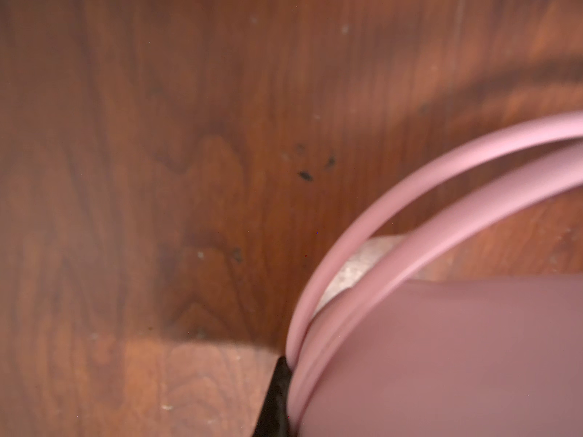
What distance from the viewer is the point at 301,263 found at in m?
0.09

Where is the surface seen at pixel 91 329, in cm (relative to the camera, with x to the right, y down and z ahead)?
(-7.4, 3.9, 9.1)

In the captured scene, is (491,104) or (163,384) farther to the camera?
(163,384)

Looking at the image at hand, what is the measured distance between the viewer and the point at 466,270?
9.5cm

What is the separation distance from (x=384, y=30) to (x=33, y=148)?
0.10 meters

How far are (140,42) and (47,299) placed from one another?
85 mm

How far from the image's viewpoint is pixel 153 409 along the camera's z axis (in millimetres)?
107

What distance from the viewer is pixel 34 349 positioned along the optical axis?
0.09m

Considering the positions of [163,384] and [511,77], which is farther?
[163,384]

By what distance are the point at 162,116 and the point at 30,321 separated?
0.280ft

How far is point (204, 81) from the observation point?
0.07m

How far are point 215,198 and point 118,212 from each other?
30 millimetres

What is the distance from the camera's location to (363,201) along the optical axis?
82 millimetres

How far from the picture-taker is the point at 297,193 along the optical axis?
80 millimetres

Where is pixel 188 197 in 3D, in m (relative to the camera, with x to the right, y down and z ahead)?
(-0.032, -0.006, 0.077)

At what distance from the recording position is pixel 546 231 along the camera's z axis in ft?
0.30

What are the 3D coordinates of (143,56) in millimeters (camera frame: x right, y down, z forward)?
(-38, -39, 65)

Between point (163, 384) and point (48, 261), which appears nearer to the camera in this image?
point (48, 261)

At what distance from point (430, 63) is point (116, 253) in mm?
111

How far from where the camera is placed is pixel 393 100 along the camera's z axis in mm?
72

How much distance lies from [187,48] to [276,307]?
0.08 metres
